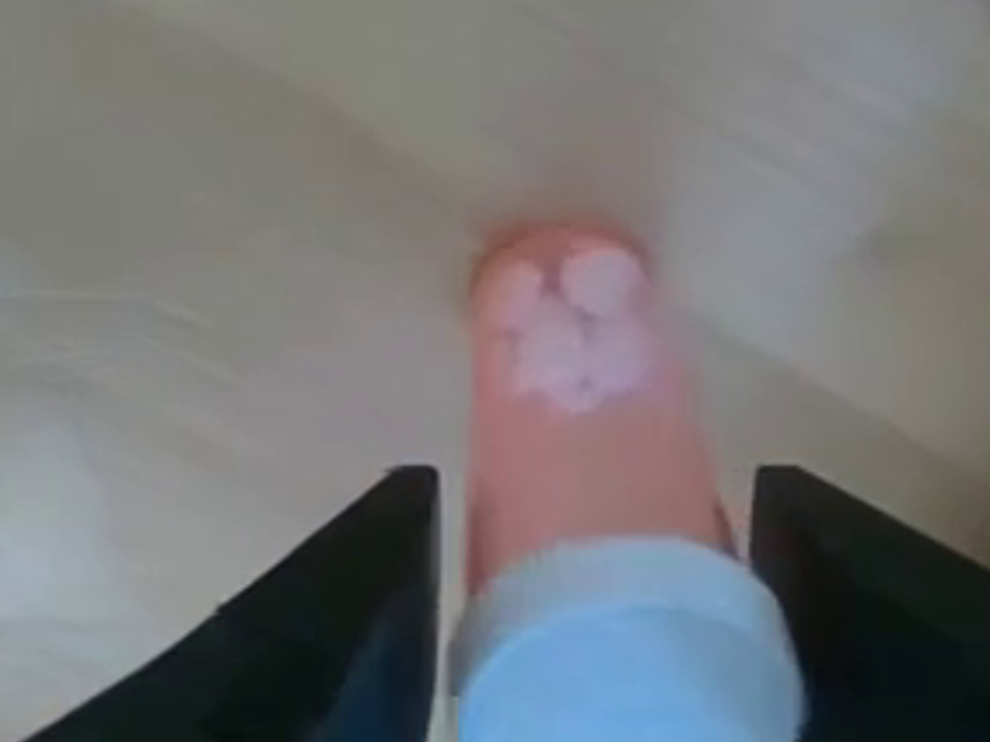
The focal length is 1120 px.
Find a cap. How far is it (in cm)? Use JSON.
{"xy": [627, 673], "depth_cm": 8.0}
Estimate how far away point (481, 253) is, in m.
0.136
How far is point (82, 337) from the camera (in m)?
0.141
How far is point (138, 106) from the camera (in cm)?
12.6
